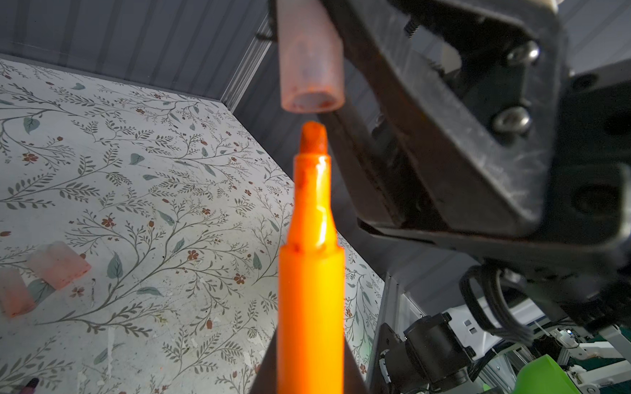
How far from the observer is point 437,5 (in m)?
0.06

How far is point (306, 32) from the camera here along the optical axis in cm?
5.3

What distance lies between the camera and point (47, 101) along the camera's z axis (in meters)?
0.34

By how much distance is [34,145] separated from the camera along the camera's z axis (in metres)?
0.29

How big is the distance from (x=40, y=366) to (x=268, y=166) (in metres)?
0.54

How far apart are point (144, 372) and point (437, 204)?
0.957ft

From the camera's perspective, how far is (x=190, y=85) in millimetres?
671

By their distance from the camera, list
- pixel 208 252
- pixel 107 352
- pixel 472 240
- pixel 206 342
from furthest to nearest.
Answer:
pixel 208 252
pixel 206 342
pixel 107 352
pixel 472 240

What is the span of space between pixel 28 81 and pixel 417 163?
549mm

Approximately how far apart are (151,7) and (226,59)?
0.778ft

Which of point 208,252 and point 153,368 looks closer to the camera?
point 153,368

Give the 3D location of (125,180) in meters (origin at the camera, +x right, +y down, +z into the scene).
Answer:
(-0.278, -0.023, 0.343)

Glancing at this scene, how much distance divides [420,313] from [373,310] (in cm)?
23.4

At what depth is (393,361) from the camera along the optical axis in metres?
0.08

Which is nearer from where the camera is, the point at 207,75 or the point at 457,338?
the point at 457,338

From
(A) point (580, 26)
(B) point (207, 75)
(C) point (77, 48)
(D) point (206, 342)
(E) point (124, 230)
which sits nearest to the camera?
(D) point (206, 342)

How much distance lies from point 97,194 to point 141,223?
0.06 meters

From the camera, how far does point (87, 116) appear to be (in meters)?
0.37

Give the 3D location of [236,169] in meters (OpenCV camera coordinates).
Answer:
(-0.185, -0.061, 0.559)

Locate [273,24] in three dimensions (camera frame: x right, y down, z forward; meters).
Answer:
(-0.011, -0.040, 0.060)

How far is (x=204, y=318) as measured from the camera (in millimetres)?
292

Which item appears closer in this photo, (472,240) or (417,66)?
(417,66)

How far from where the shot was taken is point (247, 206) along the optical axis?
1.616 ft
